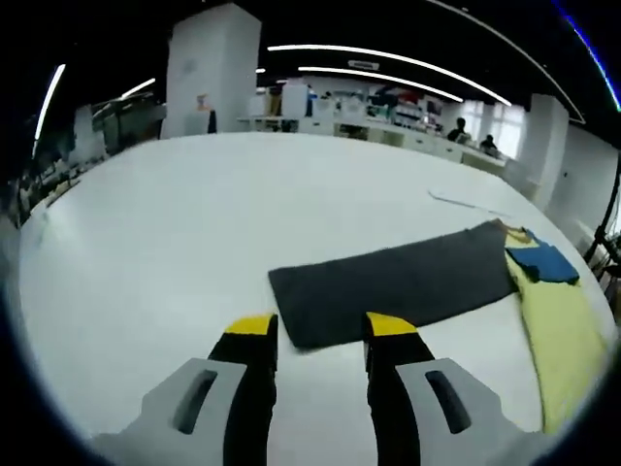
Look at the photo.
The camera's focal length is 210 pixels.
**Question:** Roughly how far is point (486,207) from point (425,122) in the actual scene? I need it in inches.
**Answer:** The distance is about 216.4 inches.

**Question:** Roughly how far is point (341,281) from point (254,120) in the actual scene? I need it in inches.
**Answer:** The distance is about 112.3 inches.

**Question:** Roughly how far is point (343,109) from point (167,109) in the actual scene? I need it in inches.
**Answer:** The distance is about 92.7 inches.

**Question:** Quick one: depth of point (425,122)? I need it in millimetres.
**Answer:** I'd estimate 4492 millimetres.

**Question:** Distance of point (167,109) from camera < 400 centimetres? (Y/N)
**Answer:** Y

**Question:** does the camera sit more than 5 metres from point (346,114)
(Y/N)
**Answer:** N

